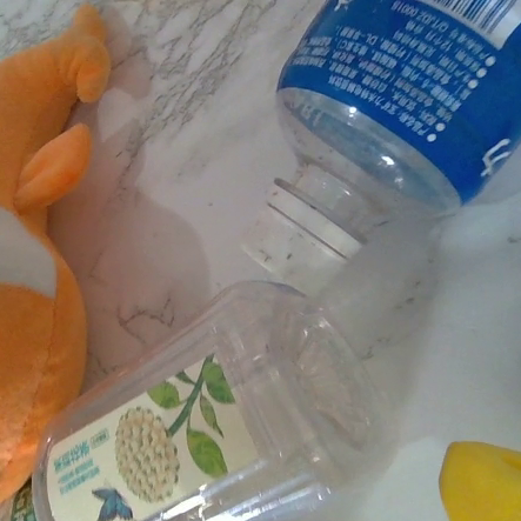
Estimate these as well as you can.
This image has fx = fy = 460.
Question: To get the plastic bottle @ <408, 99> over to the green-and-white label @ <176, 438>, would it have to go right or left in the image?
Answer: Left.

Question: The green-and-white label @ <176, 438> remains still. In the picture, must the plastic bottle @ <408, 99> travel down or up to get to it?
Answer: Down.

Question: Considering only width, is the green-and-white label @ <176, 438> too wide to pass between fingers opened to 6cm?
Answer: No.

